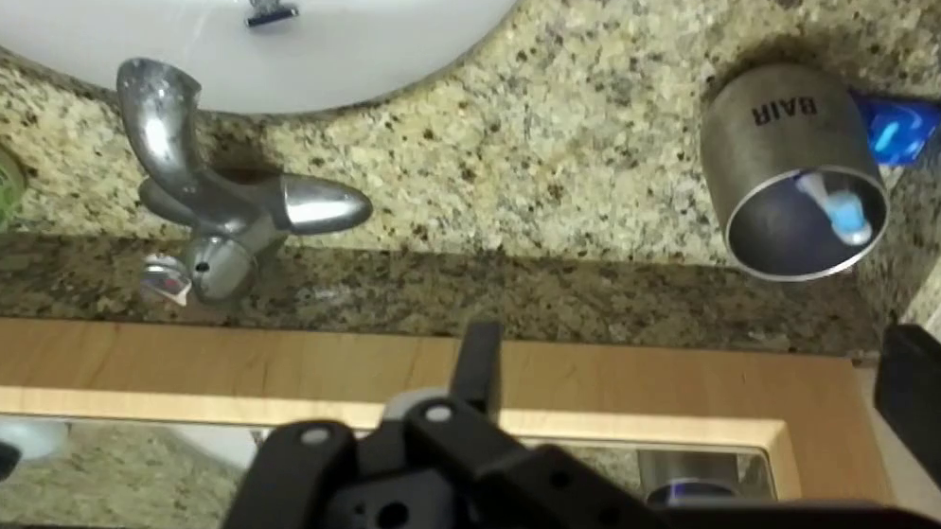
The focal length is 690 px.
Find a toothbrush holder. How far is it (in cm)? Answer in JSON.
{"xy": [778, 149], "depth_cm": 33.0}
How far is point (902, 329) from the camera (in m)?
0.15
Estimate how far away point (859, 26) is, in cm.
37.6
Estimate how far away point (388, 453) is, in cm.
11.3
